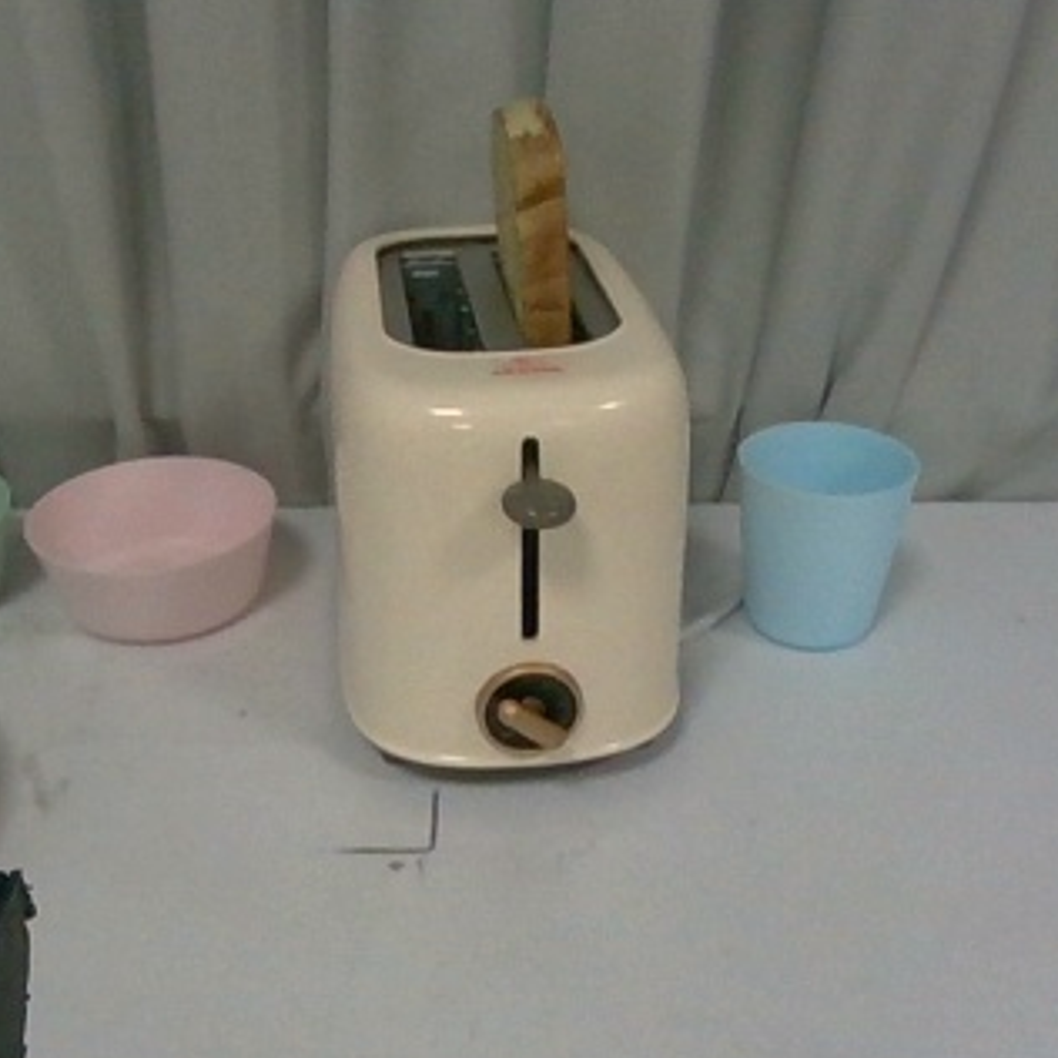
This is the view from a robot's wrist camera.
How long is the toaster, as best you can tell? [centimetres] About 17.8 centimetres, I think.
What does the toaster measure across? [centimetres] 12.4 centimetres wide.
The toaster — depth? [centimetres] I'd say 44.7 centimetres.
